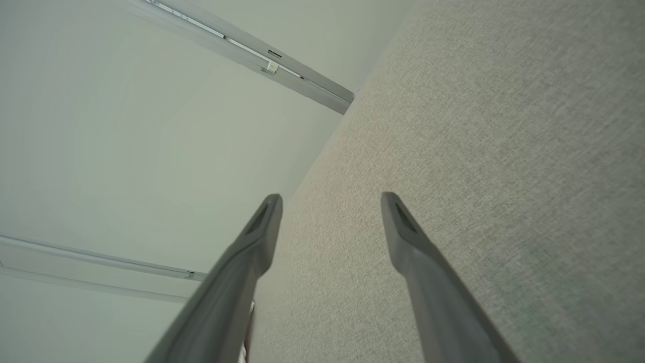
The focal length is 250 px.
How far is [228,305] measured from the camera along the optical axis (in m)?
0.064

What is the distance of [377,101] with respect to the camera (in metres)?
0.313

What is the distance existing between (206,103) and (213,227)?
515mm

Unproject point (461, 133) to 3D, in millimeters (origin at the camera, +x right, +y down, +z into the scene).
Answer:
(102, -35, 181)

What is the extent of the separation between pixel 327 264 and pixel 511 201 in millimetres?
199

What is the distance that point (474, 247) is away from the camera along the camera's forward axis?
14.9 cm

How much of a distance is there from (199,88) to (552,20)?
730mm

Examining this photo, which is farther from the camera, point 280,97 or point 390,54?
point 280,97

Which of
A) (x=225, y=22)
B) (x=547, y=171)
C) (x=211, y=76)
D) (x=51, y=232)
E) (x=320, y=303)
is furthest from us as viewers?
(x=51, y=232)

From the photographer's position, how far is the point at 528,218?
5.08 inches

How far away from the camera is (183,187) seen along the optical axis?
869mm

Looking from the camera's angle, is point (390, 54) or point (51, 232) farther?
point (51, 232)

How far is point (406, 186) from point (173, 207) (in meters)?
0.950

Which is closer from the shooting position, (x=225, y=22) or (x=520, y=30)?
(x=520, y=30)

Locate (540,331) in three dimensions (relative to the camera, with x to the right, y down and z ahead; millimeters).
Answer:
(103, 71, 112)

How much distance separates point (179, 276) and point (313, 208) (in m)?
1.065

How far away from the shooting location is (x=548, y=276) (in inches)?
4.53

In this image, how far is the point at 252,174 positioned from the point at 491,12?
2.553ft

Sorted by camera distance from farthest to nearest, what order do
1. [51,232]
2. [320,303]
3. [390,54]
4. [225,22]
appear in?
[51,232] → [225,22] → [390,54] → [320,303]

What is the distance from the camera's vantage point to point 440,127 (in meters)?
0.201

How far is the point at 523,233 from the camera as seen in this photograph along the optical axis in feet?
0.422

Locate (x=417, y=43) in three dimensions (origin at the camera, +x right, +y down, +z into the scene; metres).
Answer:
(0.107, -0.155, 0.277)

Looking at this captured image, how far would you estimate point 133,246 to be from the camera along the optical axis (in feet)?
3.360
